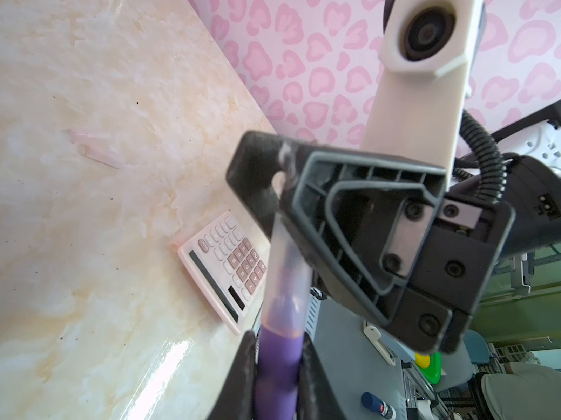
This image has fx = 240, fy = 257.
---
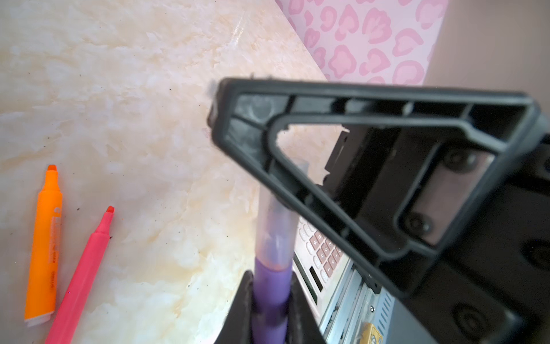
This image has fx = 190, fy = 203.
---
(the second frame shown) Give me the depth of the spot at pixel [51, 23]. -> 23.5 cm
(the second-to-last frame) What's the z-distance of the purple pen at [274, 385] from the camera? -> 6.9 cm
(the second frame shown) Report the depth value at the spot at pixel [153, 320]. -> 18.7 cm
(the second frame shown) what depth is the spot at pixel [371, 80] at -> 58.9 cm
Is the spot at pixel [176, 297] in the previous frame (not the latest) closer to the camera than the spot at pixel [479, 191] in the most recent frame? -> no
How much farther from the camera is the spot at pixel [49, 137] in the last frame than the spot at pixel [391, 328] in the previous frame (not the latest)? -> 9.5 cm
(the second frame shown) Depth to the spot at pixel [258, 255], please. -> 7.0 cm
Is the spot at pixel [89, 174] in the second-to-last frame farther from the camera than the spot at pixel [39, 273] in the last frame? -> yes
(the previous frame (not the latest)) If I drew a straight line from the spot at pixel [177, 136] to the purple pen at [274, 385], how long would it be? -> 38.2 cm
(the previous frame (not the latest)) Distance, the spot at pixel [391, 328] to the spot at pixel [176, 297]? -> 24.8 cm
